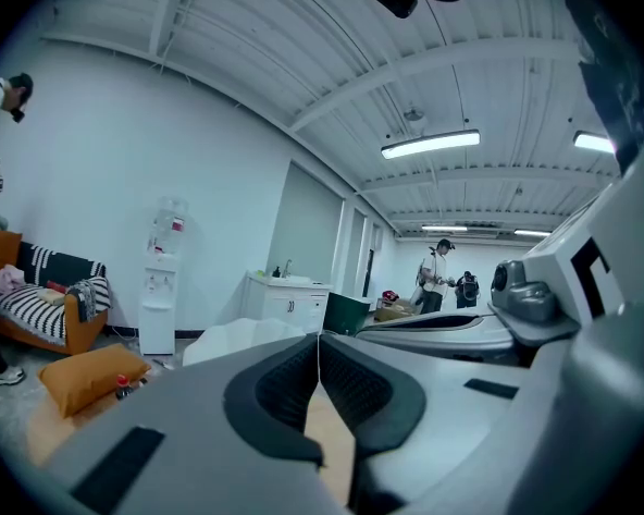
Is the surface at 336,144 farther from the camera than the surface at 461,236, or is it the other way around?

the surface at 461,236

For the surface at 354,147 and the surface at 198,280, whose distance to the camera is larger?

the surface at 354,147

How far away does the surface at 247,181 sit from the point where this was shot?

approximately 1.67 m

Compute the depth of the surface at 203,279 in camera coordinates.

approximately 1.42 m

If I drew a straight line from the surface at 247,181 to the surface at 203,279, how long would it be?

approximately 1.17 m

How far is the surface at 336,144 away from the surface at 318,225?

approximately 1.33 m

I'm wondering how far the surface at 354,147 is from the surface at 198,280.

approximately 2.69 m

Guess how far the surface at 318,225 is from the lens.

approximately 2.73 m

